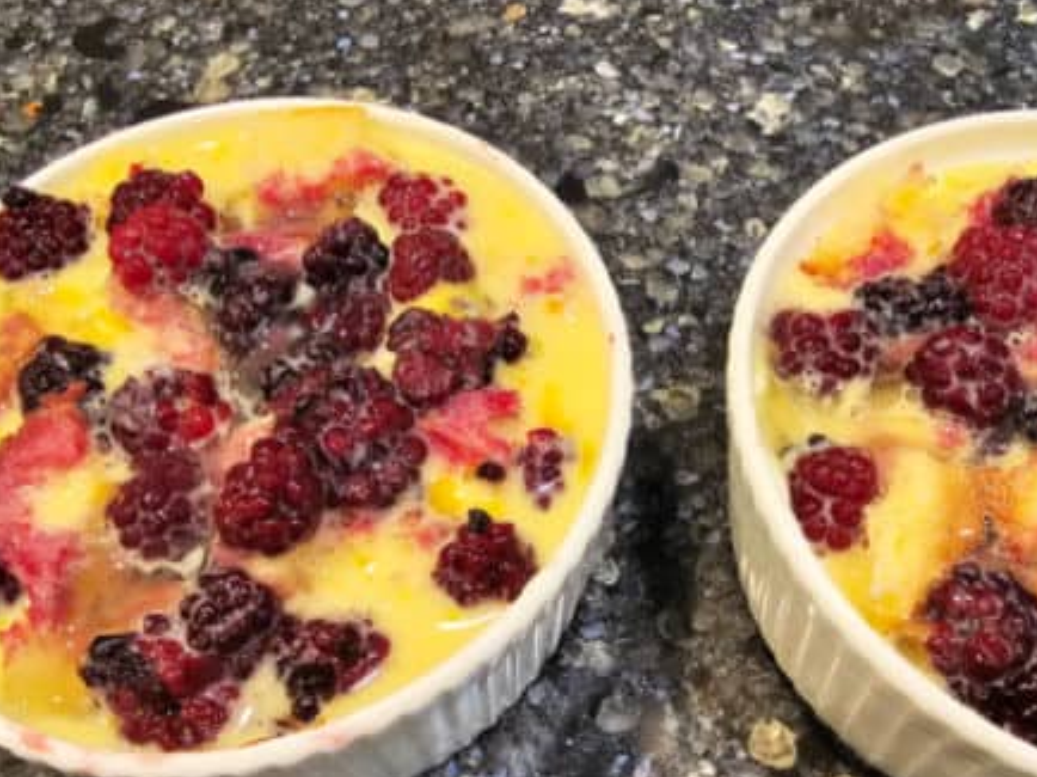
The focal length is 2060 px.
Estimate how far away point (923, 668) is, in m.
0.309
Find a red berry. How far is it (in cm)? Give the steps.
Position in the image: (352, 433)
Opposite edges: (302, 376), (402, 493)
Size in pixels = √((402 - 302)² + (493 - 376)²) = 154 px
Real size ≈ 2.4 cm
Depth = focal length · real size / size in pixels = 2060 · 2.4 / 154 = 32.1 cm
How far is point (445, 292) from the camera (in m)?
0.343
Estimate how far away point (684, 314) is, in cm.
40.2
